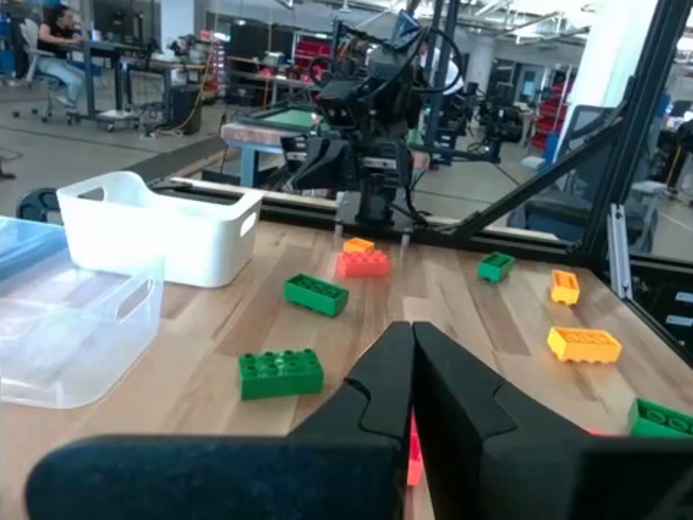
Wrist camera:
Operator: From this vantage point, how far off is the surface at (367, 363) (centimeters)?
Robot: 8.2 cm
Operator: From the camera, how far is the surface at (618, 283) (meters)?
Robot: 0.640 m
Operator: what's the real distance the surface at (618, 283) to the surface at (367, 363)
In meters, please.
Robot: 0.677 m
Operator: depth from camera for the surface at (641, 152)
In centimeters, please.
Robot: 65.3 cm
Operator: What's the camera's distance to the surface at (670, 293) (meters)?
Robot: 0.712 m
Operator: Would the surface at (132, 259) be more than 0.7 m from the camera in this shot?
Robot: No
